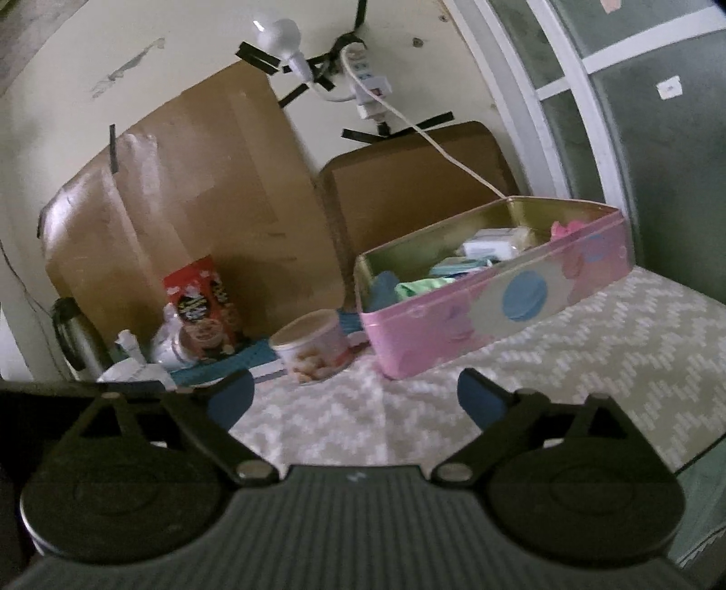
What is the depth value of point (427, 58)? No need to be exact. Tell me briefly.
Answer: Approximately 548 millimeters.
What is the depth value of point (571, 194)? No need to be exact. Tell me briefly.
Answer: Approximately 537 millimeters.
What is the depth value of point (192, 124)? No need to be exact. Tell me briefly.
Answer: Approximately 569 millimeters.
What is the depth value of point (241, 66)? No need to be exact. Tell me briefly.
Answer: Approximately 543 millimeters.
